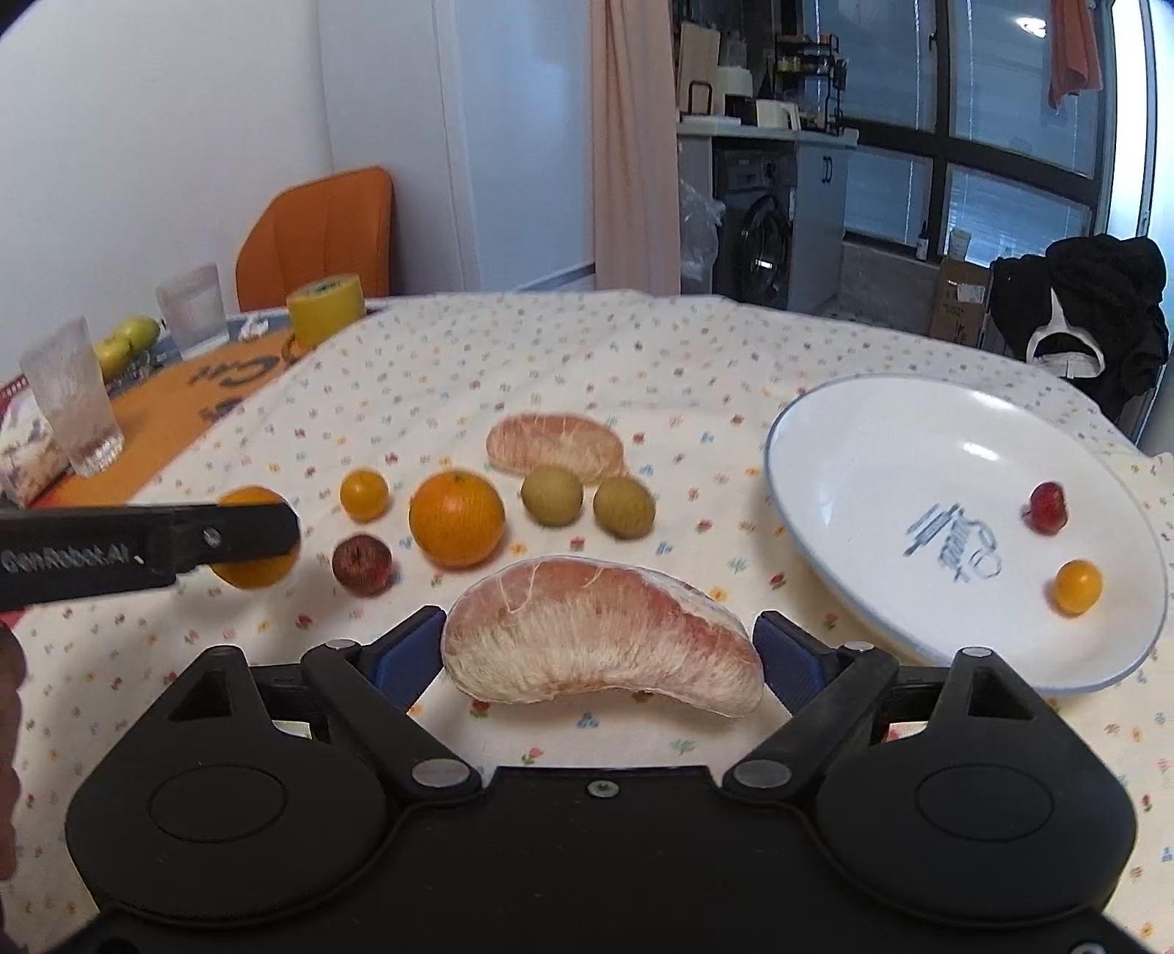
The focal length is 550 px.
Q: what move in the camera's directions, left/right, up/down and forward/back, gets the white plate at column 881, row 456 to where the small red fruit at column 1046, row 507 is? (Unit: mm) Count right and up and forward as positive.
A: [74, -26, -54]
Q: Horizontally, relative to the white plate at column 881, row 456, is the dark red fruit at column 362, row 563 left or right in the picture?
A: left
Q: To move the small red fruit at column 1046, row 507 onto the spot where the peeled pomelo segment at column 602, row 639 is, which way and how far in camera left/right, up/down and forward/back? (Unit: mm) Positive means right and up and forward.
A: [-218, -25, -81]
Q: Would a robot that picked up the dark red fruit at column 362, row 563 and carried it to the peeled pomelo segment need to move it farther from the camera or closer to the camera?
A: closer
